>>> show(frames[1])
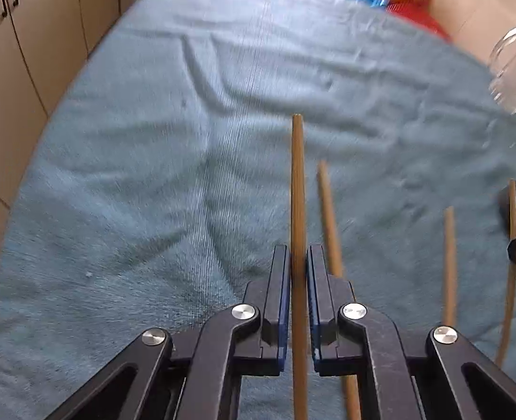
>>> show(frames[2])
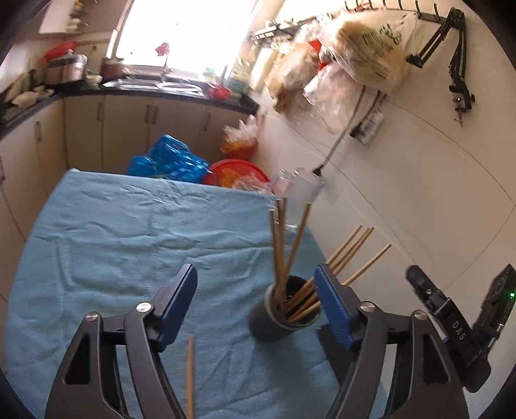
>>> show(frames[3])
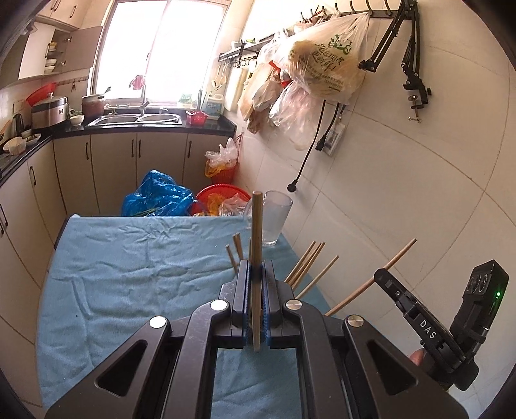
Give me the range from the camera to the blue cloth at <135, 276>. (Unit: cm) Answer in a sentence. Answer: The camera is separated from the blue cloth at <135, 276> by 37.1 centimetres.
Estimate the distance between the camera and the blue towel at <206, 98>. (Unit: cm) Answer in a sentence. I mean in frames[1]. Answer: The blue towel at <206, 98> lies at roughly 22.5 centimetres from the camera.
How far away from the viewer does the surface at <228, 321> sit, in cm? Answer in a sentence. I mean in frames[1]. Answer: Relative to the camera, the surface at <228, 321> sits at a depth of 7.5 centimetres.
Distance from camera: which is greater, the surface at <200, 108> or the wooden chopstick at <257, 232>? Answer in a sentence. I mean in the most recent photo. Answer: Measured from the camera, the farther of the surface at <200, 108> and the wooden chopstick at <257, 232> is the surface at <200, 108>.
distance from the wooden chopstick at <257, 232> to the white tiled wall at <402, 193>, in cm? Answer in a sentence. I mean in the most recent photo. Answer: The vector from the wooden chopstick at <257, 232> to the white tiled wall at <402, 193> has a length of 45.7 centimetres.
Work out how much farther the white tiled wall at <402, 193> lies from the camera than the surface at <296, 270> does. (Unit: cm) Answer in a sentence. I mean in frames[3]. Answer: Seen from the camera, the white tiled wall at <402, 193> lies further off than the surface at <296, 270> by about 6.3 centimetres.
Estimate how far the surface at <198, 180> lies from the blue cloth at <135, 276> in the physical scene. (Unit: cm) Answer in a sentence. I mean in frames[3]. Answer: From the blue cloth at <135, 276> to the surface at <198, 180> it is 119.9 centimetres.
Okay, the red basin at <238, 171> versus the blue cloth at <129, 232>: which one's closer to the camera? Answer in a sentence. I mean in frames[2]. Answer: Comparing the red basin at <238, 171> and the blue cloth at <129, 232>, the smaller distance from the camera belongs to the blue cloth.
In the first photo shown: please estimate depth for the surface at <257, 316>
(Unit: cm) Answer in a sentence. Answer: Looking through the camera, the surface at <257, 316> is about 7.6 centimetres away.
